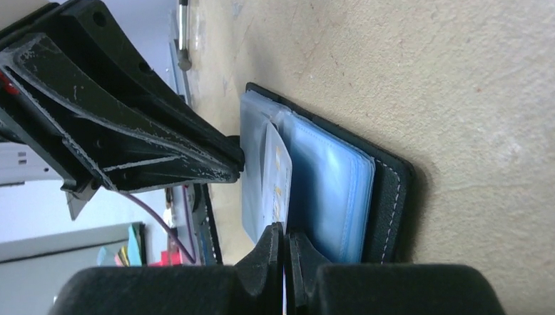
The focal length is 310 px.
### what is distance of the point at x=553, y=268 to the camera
5.9cm

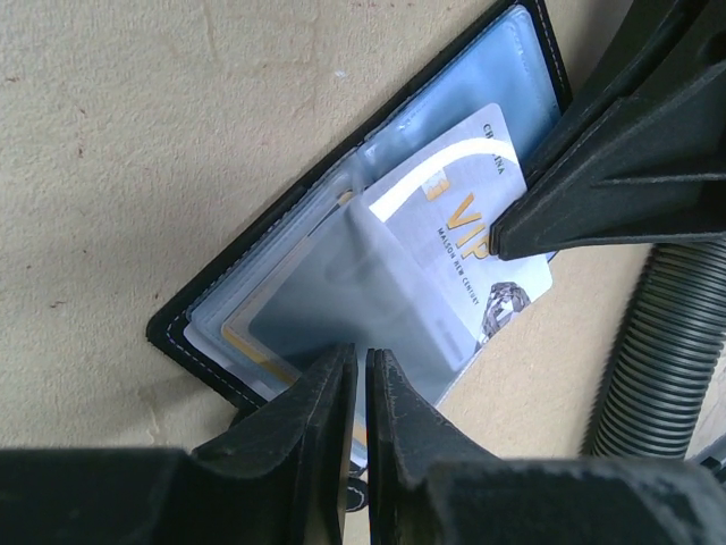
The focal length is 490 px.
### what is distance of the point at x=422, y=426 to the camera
8.4cm

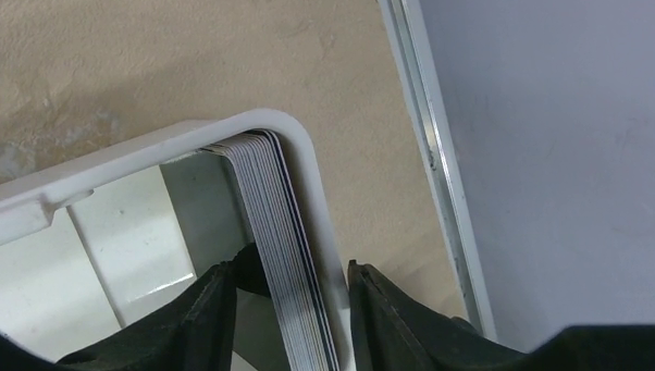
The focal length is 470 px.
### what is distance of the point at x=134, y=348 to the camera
7.6cm

